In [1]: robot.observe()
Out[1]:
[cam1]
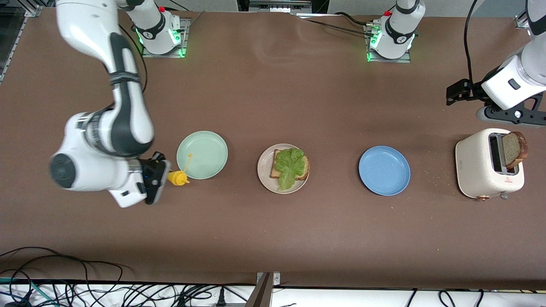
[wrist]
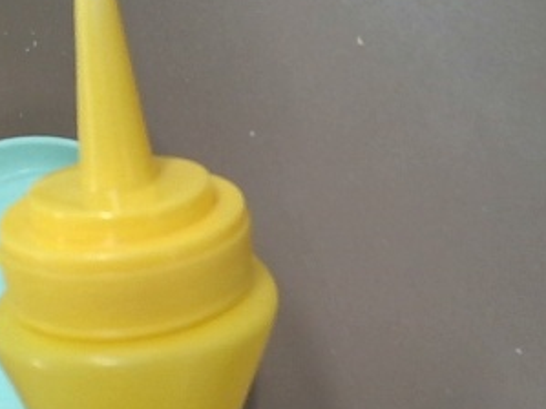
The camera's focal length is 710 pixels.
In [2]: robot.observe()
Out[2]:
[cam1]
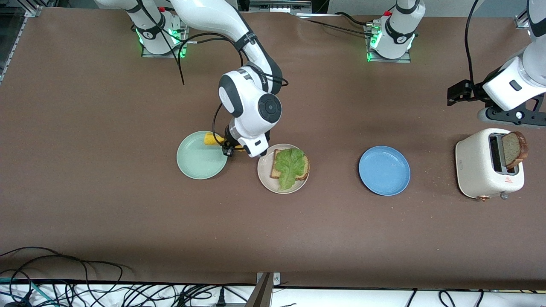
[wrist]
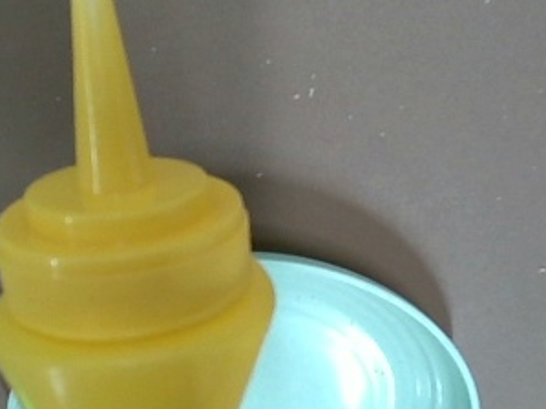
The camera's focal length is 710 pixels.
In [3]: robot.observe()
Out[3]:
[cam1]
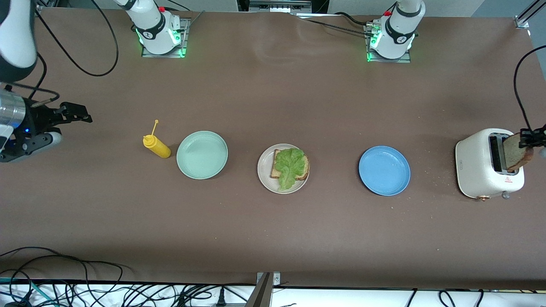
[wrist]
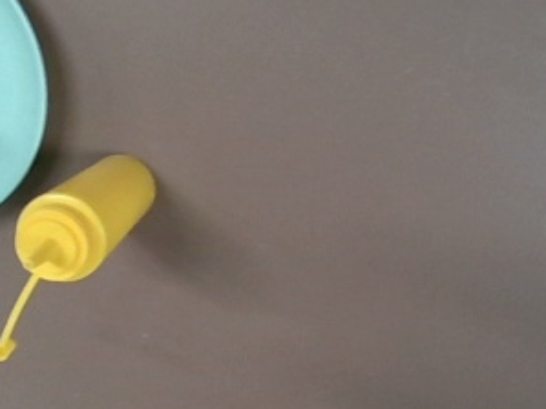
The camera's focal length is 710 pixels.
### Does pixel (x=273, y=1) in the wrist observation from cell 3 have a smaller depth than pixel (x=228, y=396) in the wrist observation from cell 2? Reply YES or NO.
NO

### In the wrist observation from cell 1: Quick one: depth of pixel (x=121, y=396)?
0.10 m

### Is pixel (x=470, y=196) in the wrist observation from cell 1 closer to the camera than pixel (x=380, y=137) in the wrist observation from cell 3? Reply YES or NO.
YES

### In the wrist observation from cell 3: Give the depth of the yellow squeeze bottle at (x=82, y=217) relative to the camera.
0.35 m

